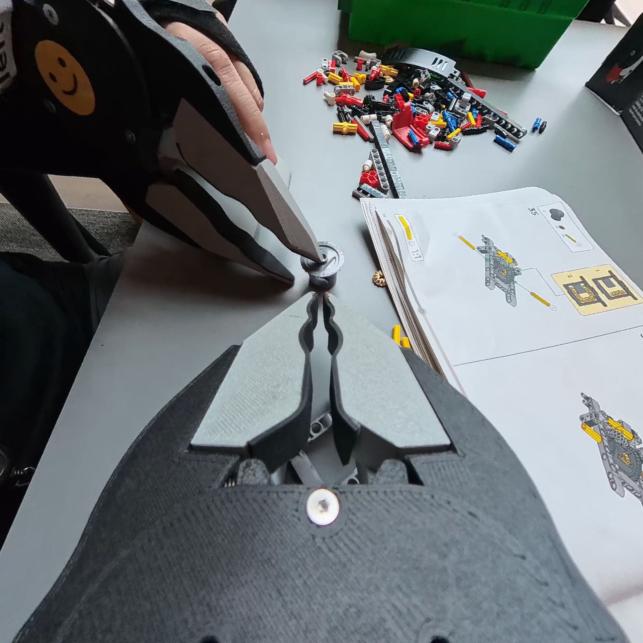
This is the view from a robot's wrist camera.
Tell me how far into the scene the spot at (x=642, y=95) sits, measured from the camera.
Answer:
12.4 in
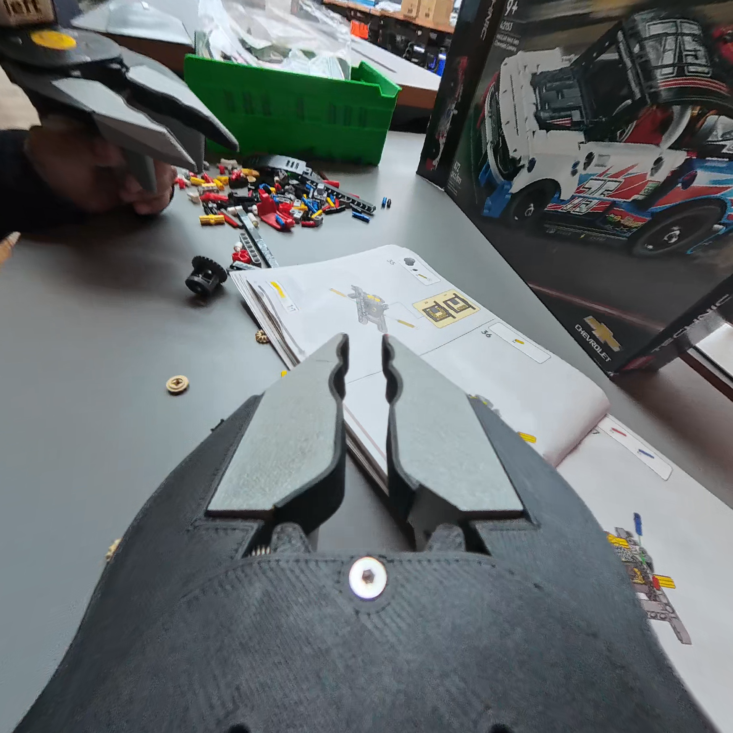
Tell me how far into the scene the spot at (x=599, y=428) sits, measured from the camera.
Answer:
9.2 in
